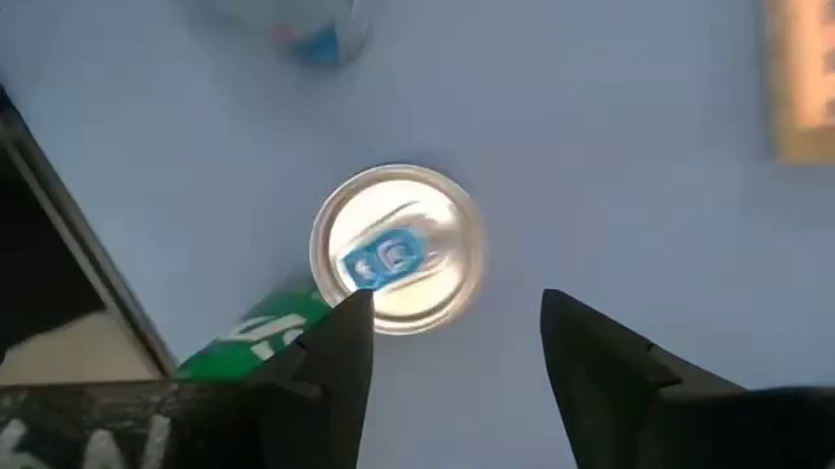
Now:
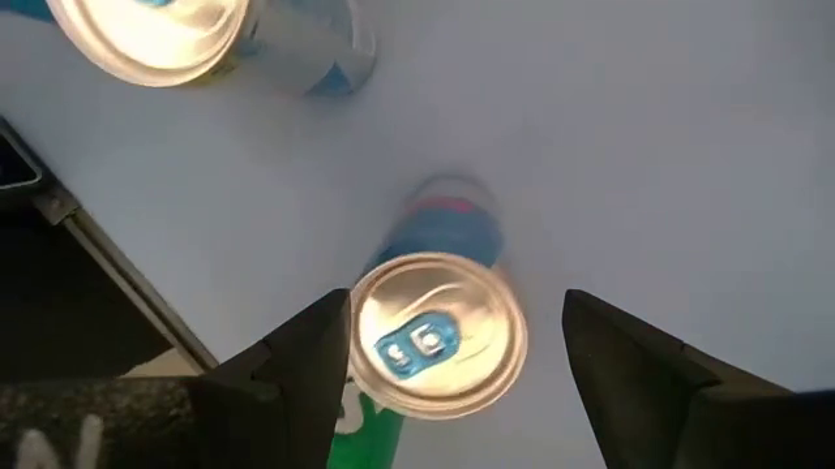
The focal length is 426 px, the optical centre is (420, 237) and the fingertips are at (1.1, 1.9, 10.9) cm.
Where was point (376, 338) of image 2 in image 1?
[345, 251]
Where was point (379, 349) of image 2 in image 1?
[346, 263]
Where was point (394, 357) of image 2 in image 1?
[359, 272]
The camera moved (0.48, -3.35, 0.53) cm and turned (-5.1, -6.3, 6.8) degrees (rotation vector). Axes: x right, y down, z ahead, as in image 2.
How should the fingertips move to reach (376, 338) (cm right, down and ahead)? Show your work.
Match in image 1: (345, 251)
Lens distortion: small
Corrected for the turn = (345, 251) rotated by (5.1, 6.3, -6.8) degrees = (392, 219)
Parallax in y = 219 - 338 = -119 px
Pixels from centre = 219 - 237 = -18 px
Depth = (focal length * move down - pixels from centre * move ahead) / parallax = (426 * (-3.35) - (-18) * 0.53) / (-119) = (-1427.1 - (-9.54)) / (-119) = -1417.56 / (-119) = 11.9 cm
Right of the camera = (x - centre x) * depth / focal length = (376 - 420) * 11.9 / 426 = -1.2 cm
Down from the camera = (y - centre y) * depth / focal length = (338 - 237) * 11.9 / 426 = 2.8 cm
Offset = (right, down, depth) - fingertips = (-1.2, 2.8, 11.9) - (1.1, 1.9, 10.9) = (-2.3, 0.9, 1.0) cm
Between the fingers? maybe
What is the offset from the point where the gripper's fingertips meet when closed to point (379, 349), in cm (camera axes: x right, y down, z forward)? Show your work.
Match in image 1: (346, 263)
Lens distortion: small
Corrected for the turn = (346, 263) rotated by (5.1, 6.3, -6.8) degrees = (395, 231)
Parallax in y = 231 - 349 = -118 px
Pixels from centre = 231 - 237 = -6 px
Depth = (focal length * move down - pixels from centre * move ahead) / parallax = (426 * (-3.35) - (-6) * 0.53) / (-118) = (-1427.1 - (-3.18)) / (-118) = -1423.92 / (-118) = 12.1 cm
Right of the camera = (x - centre x) * depth / focal length = (379 - 420) * 12.1 / 426 = -1.2 cm
Down from the camera = (y - centre y) * depth / focal length = (349 - 237) * 12.1 / 426 = 3.2 cm
Offset = (right, down, depth) - fingertips = (-1.2, 3.2, 12.1) - (1.1, 1.9, 10.9) = (-2.3, 1.3, 1.2) cm
Between the fingers? maybe
